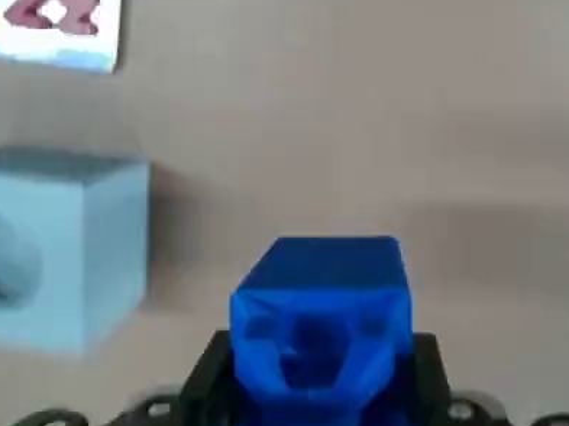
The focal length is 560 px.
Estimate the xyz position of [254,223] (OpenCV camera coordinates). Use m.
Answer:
(-0.018, 0.006, 0.364)

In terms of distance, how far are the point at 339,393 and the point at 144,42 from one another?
10.95 inches

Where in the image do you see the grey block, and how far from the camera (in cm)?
[23,248], 31.5 cm

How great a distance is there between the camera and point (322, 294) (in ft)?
0.45

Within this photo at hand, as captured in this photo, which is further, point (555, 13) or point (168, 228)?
point (168, 228)

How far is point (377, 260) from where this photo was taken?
168mm

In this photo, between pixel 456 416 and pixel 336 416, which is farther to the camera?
pixel 336 416

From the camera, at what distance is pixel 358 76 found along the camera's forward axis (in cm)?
33.0

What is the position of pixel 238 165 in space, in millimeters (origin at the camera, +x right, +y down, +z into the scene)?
(-28, -30, 356)

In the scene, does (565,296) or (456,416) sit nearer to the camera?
(456,416)

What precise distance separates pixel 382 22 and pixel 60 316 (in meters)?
0.24

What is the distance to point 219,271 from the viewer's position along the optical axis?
1.236 ft

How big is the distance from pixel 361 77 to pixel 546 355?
8.54 inches

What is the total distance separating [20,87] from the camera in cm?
36.6

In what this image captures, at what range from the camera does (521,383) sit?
14.28 inches

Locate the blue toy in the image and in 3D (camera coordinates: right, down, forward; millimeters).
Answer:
(320, 357), at (9, 34, 137)

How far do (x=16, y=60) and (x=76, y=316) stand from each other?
0.546 ft

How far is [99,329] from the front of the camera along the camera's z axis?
33.4cm

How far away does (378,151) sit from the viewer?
0.34 m
